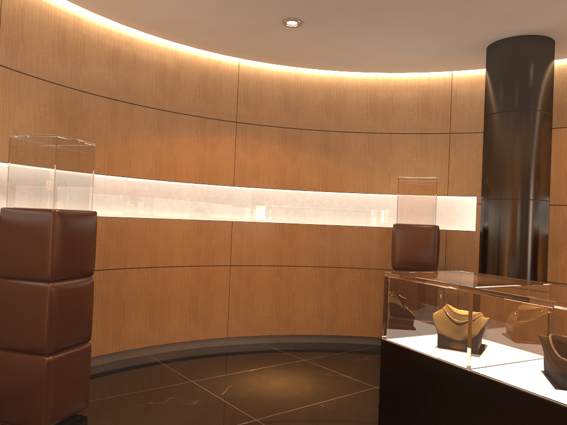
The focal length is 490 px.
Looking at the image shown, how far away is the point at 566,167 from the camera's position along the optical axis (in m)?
5.22

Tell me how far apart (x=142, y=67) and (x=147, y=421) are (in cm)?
338

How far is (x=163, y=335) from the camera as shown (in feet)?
17.2

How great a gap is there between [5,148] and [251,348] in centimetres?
327

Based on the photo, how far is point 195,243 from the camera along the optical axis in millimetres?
5462

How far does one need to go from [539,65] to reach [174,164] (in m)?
3.73

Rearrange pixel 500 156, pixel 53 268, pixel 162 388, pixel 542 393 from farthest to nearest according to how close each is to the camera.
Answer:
pixel 500 156
pixel 162 388
pixel 53 268
pixel 542 393

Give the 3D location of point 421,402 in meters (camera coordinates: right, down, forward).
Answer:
(0.69, 0.95, 2.45)

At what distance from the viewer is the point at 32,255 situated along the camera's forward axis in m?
3.27

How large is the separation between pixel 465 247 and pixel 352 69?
2478 millimetres

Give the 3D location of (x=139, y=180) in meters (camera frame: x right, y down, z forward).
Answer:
(-1.47, -0.33, 5.04)

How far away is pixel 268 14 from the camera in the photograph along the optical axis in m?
4.36

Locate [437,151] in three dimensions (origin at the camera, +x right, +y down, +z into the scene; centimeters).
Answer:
(185, -73, 588)

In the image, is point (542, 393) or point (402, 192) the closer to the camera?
point (542, 393)

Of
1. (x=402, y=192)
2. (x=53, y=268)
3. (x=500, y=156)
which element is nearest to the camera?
(x=53, y=268)

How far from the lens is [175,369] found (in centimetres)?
474

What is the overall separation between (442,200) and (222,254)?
106 inches

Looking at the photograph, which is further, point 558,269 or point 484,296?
point 558,269

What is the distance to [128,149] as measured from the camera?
494cm

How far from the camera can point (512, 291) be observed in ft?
6.99

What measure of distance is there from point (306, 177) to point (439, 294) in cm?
371

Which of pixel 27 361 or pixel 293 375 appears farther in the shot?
pixel 293 375

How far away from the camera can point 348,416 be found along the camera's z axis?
3.78m
